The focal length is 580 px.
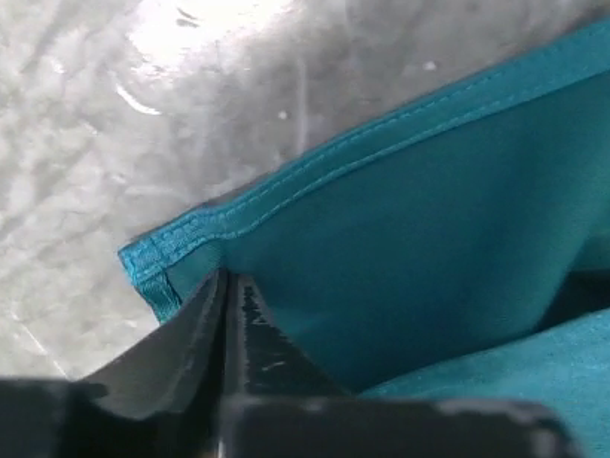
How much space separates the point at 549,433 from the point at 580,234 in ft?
0.350

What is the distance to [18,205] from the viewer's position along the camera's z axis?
5.78 inches

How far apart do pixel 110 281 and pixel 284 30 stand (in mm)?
81

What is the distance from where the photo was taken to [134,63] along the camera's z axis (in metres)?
0.130

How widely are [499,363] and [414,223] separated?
1.45 inches

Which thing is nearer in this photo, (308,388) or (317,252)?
(308,388)

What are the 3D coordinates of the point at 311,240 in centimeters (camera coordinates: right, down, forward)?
(0.1, 0.3, 14.1)

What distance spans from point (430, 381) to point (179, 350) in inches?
2.85

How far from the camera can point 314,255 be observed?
14.3cm

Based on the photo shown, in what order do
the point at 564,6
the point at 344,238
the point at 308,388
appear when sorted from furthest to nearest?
1. the point at 344,238
2. the point at 564,6
3. the point at 308,388

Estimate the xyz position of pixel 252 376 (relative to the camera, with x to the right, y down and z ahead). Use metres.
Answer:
(-0.007, 0.021, 0.081)

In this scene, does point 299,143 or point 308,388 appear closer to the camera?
point 308,388

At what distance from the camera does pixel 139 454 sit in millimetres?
45

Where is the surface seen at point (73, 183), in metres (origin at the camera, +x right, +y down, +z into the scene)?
(-0.059, -0.012, 0.143)

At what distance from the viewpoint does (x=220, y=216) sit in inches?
5.57

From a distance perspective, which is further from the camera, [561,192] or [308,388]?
[561,192]

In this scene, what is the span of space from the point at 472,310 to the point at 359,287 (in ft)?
0.087

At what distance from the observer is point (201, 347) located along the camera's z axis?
94 millimetres

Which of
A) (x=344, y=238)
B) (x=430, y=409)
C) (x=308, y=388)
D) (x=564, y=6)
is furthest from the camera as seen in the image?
(x=344, y=238)

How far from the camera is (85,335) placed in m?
0.163

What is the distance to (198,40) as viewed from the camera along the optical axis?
127 mm

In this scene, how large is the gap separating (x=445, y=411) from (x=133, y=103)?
11.8 centimetres

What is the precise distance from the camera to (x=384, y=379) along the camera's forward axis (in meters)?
0.152
